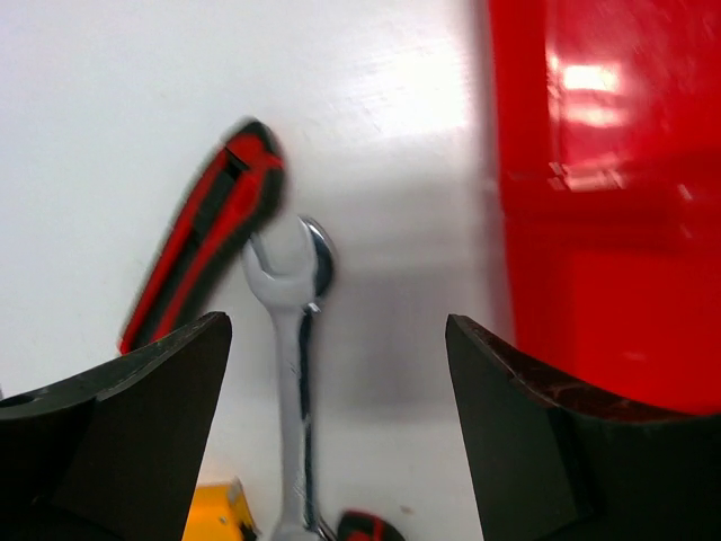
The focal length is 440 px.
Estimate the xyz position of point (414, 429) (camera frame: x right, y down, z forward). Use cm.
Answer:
(3.4, 8.4, 24.0)

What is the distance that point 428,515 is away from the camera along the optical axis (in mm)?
252

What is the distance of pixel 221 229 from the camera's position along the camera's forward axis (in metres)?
0.21

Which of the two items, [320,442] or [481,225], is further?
[320,442]

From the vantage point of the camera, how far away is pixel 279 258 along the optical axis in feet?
0.74

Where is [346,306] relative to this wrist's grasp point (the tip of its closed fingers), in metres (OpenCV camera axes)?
(0.002, -0.001, 0.078)

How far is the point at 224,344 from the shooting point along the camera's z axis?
147mm

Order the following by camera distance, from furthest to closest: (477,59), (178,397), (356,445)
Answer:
1. (356,445)
2. (477,59)
3. (178,397)

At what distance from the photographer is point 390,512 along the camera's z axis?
0.26m

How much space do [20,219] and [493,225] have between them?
0.830 feet

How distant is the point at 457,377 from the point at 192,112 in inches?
6.85

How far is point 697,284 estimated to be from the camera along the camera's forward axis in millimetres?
195

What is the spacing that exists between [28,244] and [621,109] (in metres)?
0.30

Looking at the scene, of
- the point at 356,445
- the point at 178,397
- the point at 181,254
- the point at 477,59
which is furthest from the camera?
the point at 356,445

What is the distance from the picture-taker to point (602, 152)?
0.604 ft

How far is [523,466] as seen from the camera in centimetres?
8.3

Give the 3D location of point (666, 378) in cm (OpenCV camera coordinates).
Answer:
(15.0, 4.9, 20.9)

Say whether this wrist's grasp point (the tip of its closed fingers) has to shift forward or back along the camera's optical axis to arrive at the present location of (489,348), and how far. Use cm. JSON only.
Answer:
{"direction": "back", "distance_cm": 4.1}

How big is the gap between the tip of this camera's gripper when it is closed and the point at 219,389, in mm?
43

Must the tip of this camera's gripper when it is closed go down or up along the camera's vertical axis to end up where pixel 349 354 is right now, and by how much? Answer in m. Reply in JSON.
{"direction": "down", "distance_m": 0.025}

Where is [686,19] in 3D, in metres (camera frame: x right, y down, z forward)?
(0.130, -0.099, 0.170)

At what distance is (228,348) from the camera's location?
0.15 m

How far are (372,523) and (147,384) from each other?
0.21 m

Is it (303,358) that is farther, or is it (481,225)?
(303,358)

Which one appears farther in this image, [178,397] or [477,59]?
[477,59]

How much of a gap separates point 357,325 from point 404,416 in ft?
0.19
